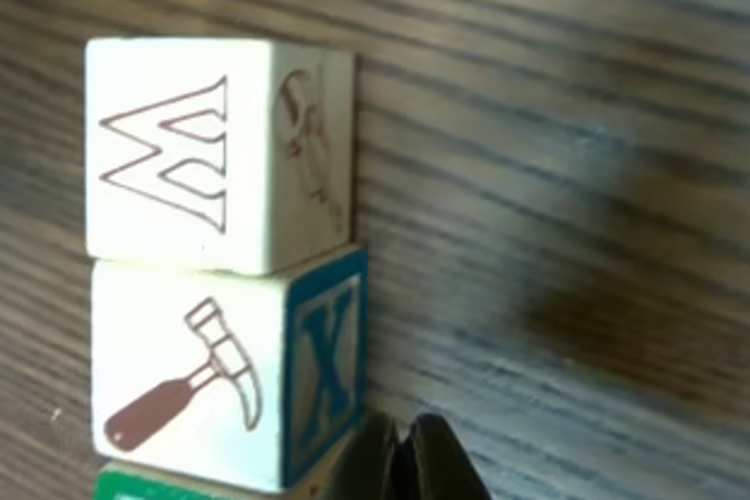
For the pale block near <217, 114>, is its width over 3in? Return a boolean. false
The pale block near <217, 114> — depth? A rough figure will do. about 4in
